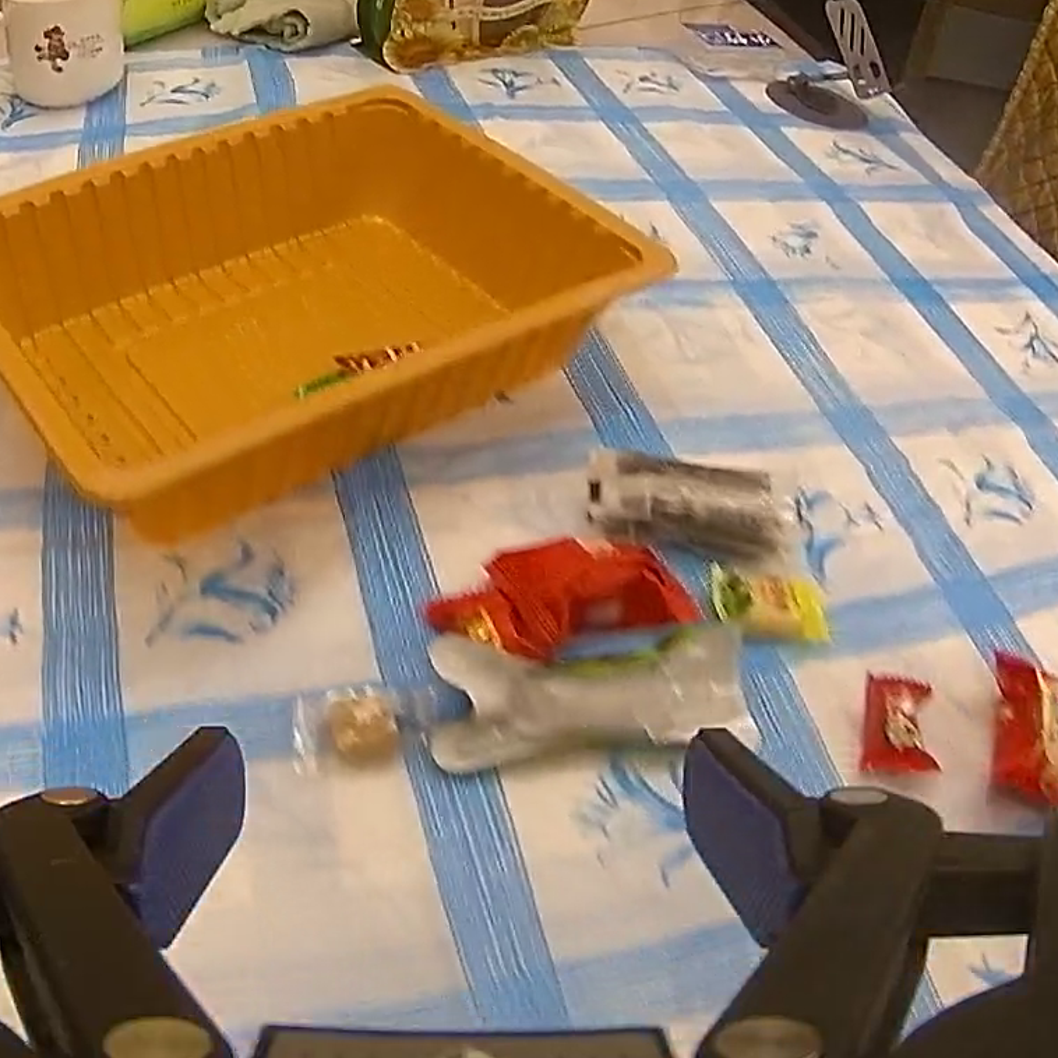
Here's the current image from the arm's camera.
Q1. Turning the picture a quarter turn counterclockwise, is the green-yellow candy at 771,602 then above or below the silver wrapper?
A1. above

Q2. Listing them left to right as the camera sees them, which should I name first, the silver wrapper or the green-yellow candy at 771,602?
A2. the silver wrapper

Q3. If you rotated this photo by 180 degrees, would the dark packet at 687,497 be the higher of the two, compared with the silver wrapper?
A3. no

